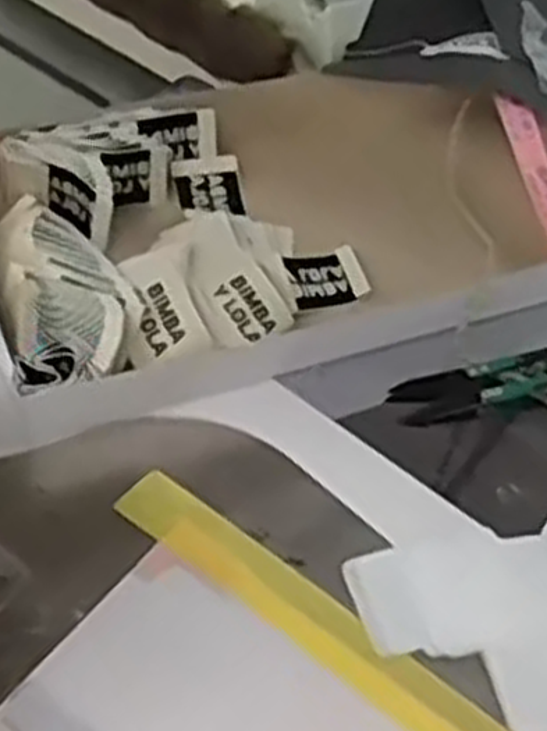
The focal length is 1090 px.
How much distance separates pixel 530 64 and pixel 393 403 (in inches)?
8.33

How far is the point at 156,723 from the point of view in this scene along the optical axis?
0.394 m

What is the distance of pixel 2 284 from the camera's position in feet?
1.549

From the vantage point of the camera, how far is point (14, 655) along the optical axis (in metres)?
0.408

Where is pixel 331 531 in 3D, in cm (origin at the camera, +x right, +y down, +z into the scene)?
(2.4, 6.7, 44.4)

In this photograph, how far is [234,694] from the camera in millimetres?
401

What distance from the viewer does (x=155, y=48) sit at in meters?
0.646

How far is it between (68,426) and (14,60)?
265 mm

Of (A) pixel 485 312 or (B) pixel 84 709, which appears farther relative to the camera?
(A) pixel 485 312

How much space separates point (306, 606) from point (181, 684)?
0.055 metres

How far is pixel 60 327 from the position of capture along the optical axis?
0.456m

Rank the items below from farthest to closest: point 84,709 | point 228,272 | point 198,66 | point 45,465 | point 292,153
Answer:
point 198,66 > point 292,153 > point 228,272 > point 45,465 > point 84,709

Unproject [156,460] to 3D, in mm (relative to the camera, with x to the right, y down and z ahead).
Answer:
(-48, 39, 455)

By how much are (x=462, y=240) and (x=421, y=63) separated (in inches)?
5.00

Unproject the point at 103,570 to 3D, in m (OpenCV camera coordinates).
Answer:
(-0.065, 0.078, 0.425)

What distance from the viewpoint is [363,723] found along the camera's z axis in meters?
0.397

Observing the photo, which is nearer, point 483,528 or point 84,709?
point 84,709

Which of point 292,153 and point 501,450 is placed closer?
point 501,450

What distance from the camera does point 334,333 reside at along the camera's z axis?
49.6cm

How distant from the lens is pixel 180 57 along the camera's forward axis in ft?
2.090

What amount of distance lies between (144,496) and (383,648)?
0.368 ft

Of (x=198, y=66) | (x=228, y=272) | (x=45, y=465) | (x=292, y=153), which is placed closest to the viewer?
(x=45, y=465)

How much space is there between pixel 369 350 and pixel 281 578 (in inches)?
4.66
